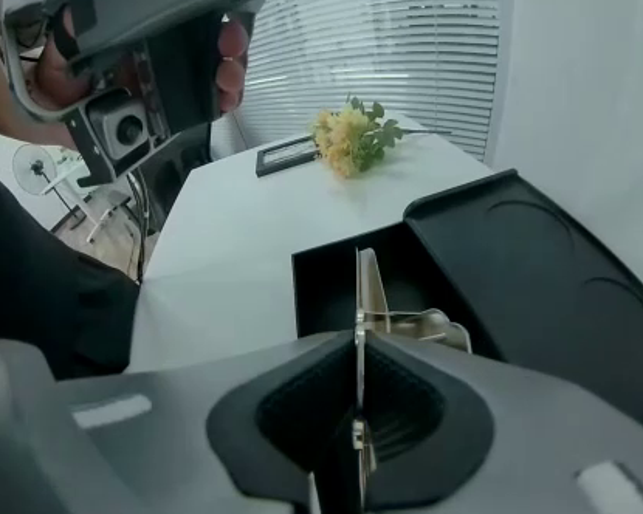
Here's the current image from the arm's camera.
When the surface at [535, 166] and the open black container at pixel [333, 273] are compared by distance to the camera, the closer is the open black container at pixel [333, 273].
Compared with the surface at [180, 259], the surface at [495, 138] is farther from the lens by 14.5 centimetres.
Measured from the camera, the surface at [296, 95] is 73.5 centimetres away.
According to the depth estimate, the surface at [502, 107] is 41.2 centimetres from the camera.
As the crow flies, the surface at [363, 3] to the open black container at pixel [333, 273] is 67.8 centimetres.
